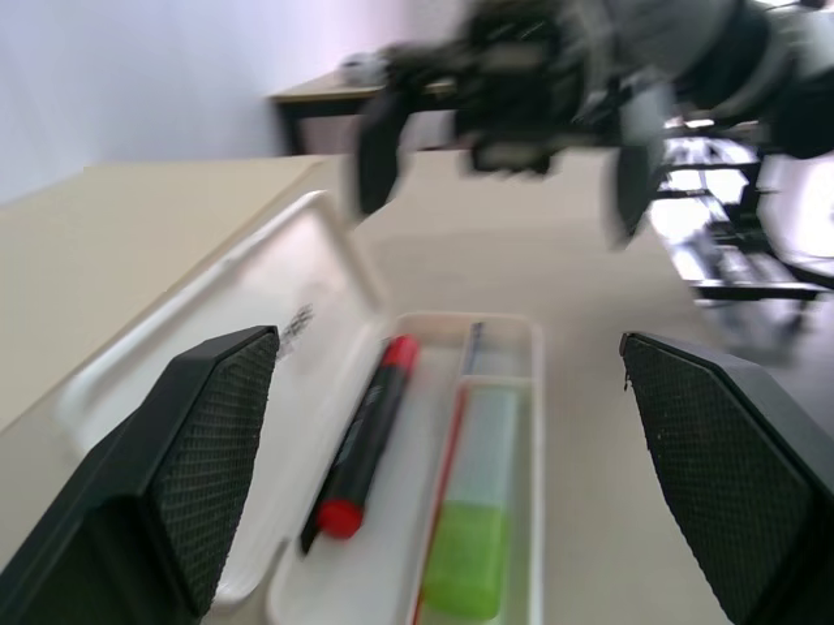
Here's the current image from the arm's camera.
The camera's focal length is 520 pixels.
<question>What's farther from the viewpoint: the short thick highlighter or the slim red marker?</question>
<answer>the slim red marker</answer>
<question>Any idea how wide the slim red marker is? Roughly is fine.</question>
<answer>22 millimetres</answer>
